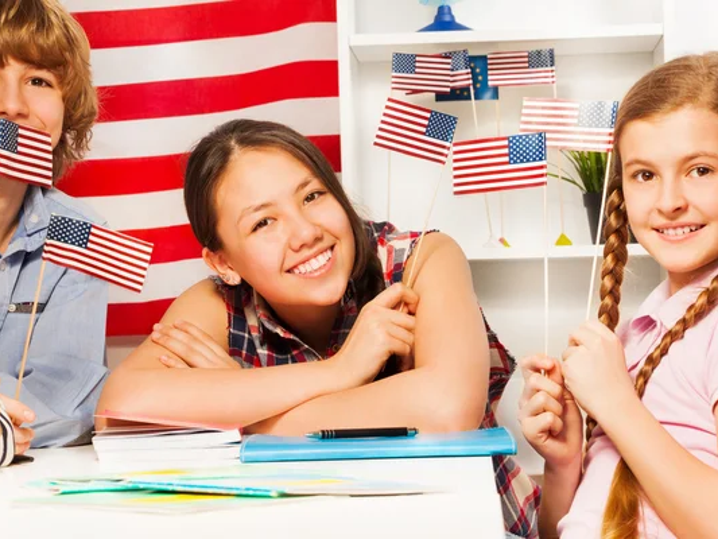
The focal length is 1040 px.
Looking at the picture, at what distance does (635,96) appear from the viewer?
1.55m

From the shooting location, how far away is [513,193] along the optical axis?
281 cm

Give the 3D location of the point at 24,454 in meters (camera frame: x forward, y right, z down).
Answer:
(1.68, -0.53, 0.30)

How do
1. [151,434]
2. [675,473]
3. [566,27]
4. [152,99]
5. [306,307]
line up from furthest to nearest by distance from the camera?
[152,99] > [566,27] > [306,307] > [151,434] > [675,473]

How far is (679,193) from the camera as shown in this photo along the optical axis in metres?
1.45

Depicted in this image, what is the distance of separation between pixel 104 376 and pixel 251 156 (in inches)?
22.0

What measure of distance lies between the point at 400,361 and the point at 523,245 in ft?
3.19

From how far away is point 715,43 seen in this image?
2731mm

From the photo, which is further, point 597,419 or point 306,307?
point 306,307

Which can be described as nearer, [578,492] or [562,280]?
[578,492]

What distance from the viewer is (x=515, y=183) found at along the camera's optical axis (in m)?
1.99

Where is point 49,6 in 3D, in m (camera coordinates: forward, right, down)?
(2.36, -0.70, -0.60)

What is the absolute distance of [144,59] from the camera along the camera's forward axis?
3.05 metres

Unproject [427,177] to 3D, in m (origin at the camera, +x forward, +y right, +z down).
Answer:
(2.84, 0.19, -0.25)

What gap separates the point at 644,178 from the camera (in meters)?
1.53

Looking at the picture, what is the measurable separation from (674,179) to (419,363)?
1.77 ft

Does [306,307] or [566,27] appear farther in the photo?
[566,27]

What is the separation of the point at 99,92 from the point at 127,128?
134 mm

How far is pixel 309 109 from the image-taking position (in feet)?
9.51

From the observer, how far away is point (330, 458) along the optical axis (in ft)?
4.51

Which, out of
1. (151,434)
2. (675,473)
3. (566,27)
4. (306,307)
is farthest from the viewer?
(566,27)

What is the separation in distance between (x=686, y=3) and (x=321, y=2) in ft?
3.22

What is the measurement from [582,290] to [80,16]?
166 cm
